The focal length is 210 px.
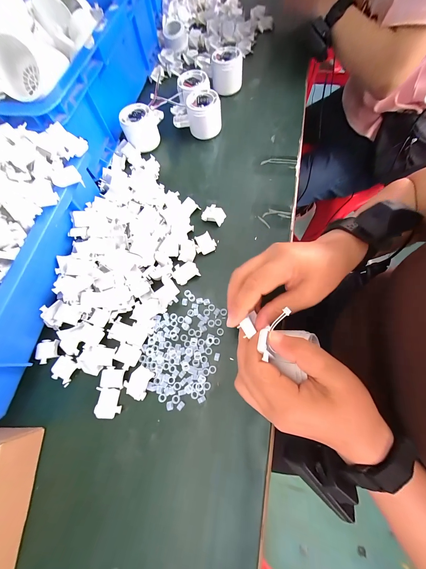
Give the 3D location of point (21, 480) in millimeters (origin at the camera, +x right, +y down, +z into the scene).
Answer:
(-194, 198, 216)

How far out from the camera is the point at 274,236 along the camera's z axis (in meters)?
0.308

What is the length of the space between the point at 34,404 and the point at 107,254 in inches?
8.01

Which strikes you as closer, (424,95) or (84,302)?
(84,302)

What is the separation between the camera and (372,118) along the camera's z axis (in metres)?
0.531

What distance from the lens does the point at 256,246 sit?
31.1 centimetres

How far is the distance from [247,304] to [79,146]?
293mm

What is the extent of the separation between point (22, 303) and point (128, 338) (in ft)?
0.459

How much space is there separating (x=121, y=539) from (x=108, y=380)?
0.147 meters

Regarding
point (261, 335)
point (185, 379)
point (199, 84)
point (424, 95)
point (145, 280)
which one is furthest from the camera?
point (424, 95)

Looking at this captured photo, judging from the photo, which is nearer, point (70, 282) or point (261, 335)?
point (261, 335)

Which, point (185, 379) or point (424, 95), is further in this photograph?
point (424, 95)

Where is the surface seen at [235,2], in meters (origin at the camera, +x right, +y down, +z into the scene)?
(0.056, -0.704, 0.533)

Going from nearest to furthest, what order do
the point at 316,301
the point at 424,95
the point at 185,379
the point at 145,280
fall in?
the point at 316,301 → the point at 185,379 → the point at 145,280 → the point at 424,95

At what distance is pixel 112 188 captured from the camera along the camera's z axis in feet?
1.103

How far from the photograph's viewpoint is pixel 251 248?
311 millimetres

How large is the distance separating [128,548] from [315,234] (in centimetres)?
92.8

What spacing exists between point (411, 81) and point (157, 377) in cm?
75.3

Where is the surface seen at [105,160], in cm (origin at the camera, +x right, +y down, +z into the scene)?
(-18.7, -21.5, 37.1)

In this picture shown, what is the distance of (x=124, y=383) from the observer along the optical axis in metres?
0.252

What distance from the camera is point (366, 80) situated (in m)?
0.497

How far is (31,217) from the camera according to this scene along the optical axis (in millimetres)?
248

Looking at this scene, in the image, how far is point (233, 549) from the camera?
20.1 centimetres
